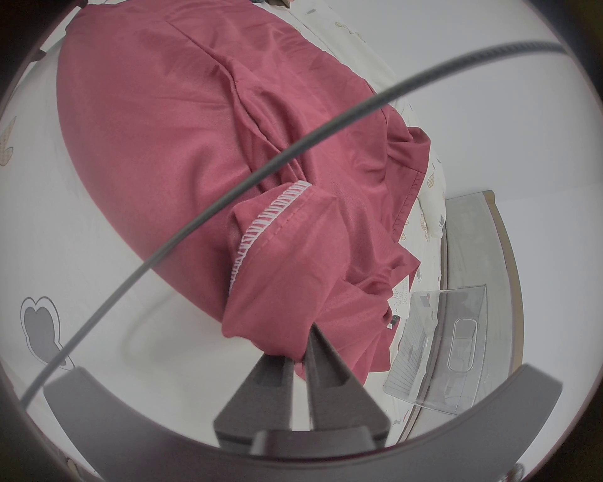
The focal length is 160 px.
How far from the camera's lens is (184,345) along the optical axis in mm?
66

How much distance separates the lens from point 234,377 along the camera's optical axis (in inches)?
3.05

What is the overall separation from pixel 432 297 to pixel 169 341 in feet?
1.267

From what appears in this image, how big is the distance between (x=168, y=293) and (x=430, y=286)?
2.016 ft

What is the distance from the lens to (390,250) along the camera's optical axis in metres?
0.132

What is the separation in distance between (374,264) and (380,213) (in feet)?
0.374

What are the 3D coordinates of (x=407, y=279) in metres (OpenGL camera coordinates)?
(0.159, -0.057, -0.212)

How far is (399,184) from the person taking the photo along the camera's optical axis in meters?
0.239

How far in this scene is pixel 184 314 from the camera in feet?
0.226

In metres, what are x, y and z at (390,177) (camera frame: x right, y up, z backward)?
(0.153, 0.108, -0.244)

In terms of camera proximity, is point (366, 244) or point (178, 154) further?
point (366, 244)

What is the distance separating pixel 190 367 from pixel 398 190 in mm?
326

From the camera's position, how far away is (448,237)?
0.735 m

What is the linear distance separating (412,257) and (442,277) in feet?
2.263

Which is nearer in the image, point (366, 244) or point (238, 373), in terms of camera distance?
point (238, 373)

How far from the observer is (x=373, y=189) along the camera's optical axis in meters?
0.211

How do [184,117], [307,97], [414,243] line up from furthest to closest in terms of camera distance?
[414,243] > [307,97] > [184,117]

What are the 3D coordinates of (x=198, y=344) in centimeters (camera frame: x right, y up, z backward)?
(-5.6, -5.6, -7.0)

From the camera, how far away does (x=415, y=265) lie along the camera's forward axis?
201 millimetres

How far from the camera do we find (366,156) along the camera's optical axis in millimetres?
194

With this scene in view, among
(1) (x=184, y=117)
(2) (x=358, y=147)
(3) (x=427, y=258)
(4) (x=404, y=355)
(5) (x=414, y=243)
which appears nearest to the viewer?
(1) (x=184, y=117)

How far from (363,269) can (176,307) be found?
4.93 inches

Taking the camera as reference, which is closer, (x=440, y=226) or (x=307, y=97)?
(x=307, y=97)
